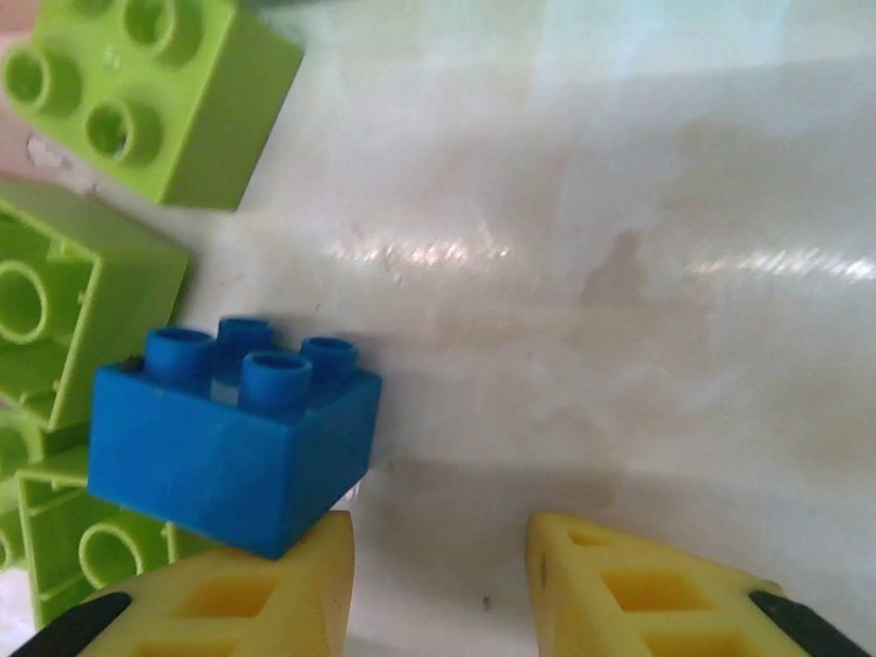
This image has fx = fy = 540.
<question>With image rows numbered from the top starting at zero, is the row number of the blue brick at column 229, row 438 larger than that of the square lime brick at column 166, row 92?
A. yes
B. no</question>
<answer>A.</answer>
<question>If a marble started at the blue brick at column 229, row 438 and rolled straight toward the left edge of the photo, would it cross the photo's centre line?
A. yes
B. no</question>
<answer>B.</answer>
